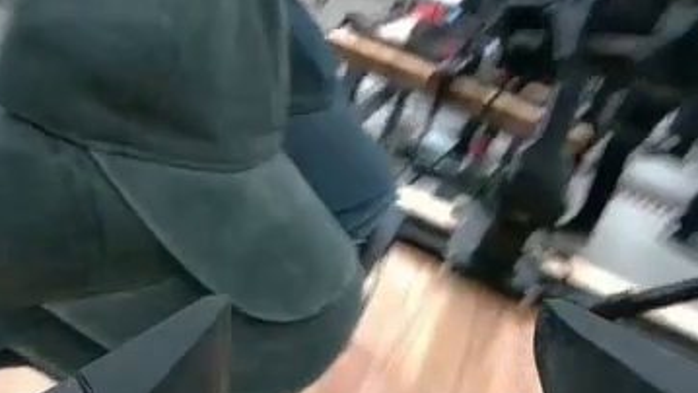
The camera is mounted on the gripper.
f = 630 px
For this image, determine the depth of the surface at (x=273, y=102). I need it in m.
0.301
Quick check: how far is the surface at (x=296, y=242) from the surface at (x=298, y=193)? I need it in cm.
2.6
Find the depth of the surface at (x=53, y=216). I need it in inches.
10.1
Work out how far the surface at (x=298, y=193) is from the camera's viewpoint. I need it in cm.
31.5
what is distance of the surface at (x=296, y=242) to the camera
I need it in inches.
11.9
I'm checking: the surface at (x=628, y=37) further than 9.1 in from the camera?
Yes
